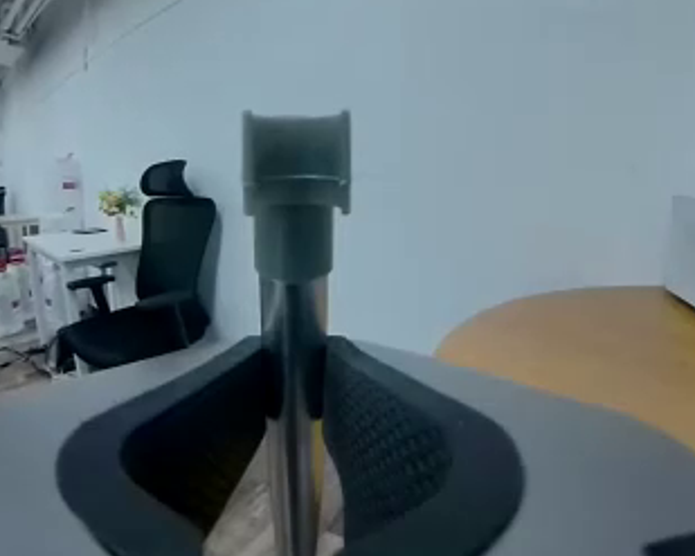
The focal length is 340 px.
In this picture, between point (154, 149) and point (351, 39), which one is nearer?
point (351, 39)

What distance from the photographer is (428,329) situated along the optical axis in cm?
120.3

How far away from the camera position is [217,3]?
3.968 ft

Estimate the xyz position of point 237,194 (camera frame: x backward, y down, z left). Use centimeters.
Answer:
(-142.5, -35.8, 49.0)

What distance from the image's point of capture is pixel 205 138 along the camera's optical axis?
1.435 metres

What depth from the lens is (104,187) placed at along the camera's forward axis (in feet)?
6.592

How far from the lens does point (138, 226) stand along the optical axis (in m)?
1.742

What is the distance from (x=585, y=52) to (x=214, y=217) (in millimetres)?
1531

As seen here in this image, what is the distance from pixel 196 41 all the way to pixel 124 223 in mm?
1121

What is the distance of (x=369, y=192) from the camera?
3.788 ft

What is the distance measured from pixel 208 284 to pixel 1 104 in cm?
590.3

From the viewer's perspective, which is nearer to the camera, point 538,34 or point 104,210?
point 538,34

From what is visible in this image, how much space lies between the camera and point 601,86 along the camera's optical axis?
760 mm

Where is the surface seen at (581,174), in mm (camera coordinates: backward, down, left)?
(-864, -256, -679)

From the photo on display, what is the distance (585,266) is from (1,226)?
4.415 meters

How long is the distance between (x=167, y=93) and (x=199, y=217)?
30.17 inches

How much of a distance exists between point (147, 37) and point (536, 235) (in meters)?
2.253

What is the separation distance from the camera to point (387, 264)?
47.22 inches

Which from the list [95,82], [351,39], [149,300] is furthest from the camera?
[95,82]

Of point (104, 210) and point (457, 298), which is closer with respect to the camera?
point (457, 298)

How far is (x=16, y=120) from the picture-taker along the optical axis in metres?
3.035

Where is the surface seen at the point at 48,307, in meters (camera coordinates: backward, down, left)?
(-2.049, 0.357, 2.199)

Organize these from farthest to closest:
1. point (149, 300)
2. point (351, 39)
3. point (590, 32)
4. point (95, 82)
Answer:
point (95, 82)
point (149, 300)
point (351, 39)
point (590, 32)
